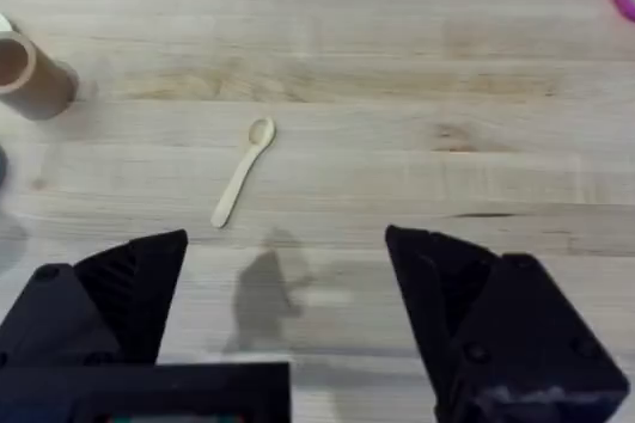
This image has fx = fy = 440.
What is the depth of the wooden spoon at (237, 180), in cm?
40.4
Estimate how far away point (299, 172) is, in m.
0.396
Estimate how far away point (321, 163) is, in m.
0.397
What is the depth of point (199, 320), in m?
0.373
